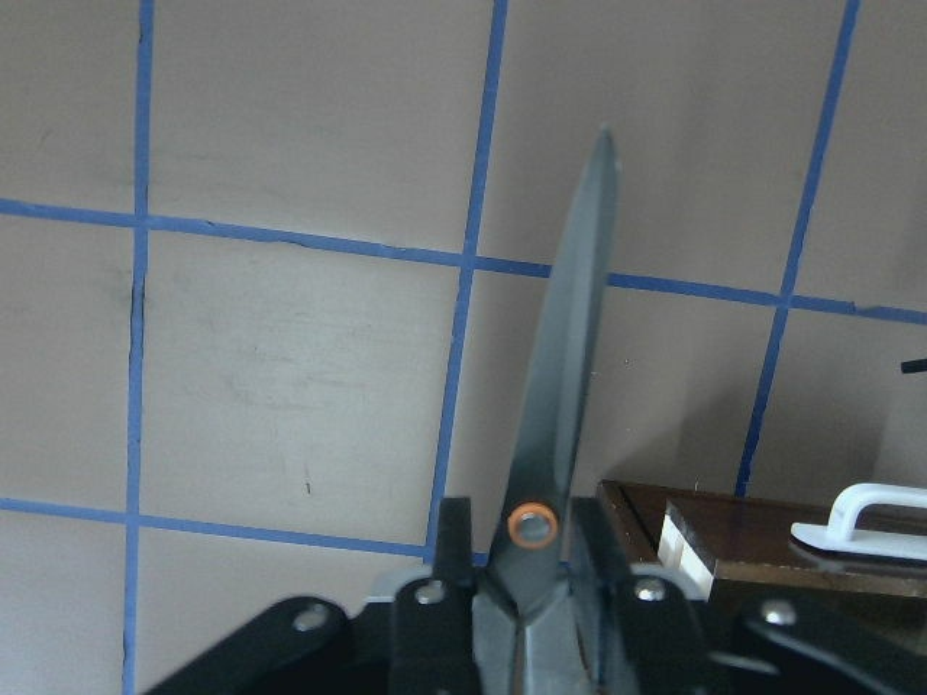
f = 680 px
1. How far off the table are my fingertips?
Around 14 in
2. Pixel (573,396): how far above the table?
Around 15 in
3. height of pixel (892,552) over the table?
Around 6 in
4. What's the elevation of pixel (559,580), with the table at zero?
Around 15 in
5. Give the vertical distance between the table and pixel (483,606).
Around 15 in
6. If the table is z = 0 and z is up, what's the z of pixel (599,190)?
Around 15 in
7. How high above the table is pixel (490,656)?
Around 15 in
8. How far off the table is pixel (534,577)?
Around 15 in
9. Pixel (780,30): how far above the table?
Around 0 in
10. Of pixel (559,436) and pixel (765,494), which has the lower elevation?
Pixel (765,494)
